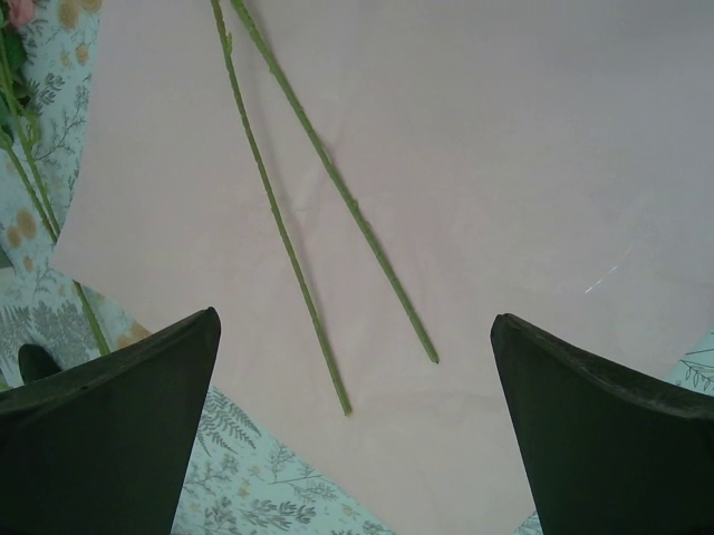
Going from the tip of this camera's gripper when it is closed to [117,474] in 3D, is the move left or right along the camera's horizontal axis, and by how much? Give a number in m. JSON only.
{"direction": "left", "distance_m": 0.047}

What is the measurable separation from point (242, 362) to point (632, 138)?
1.175 ft

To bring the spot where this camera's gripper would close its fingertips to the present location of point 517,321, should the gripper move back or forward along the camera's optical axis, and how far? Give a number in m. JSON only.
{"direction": "back", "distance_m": 0.018}

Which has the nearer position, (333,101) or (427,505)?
(333,101)

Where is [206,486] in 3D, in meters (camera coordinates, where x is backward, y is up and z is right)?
(-0.496, -0.252, -0.174)

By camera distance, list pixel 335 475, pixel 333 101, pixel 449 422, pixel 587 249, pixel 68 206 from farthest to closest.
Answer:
pixel 68 206 → pixel 335 475 → pixel 449 422 → pixel 333 101 → pixel 587 249

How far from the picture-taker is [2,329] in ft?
2.062

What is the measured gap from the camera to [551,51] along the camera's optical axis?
24.7 cm

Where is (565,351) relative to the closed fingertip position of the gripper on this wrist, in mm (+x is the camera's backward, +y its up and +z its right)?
(44, -2, 51)

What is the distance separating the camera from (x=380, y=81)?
0.295m

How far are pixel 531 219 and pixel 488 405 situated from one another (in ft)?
0.454

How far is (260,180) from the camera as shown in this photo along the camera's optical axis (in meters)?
0.358

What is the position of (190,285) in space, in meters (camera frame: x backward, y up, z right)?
(-0.426, -0.020, -0.165)

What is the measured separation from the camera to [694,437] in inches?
2.36

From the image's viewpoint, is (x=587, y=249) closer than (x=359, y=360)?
Yes

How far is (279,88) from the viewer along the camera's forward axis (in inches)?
12.96

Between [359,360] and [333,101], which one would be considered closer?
[333,101]

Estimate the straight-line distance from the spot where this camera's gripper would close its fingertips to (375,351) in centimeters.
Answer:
20.7

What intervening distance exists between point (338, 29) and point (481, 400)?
28.1cm

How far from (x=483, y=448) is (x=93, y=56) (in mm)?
489

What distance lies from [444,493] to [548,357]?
29.6cm

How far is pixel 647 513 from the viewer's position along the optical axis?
0.072 meters

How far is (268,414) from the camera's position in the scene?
42.2cm

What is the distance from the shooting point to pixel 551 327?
0.284 metres

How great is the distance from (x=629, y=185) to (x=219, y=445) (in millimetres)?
444

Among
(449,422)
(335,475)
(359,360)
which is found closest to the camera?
(449,422)

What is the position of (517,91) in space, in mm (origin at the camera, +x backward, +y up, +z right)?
(-260, 104, 94)
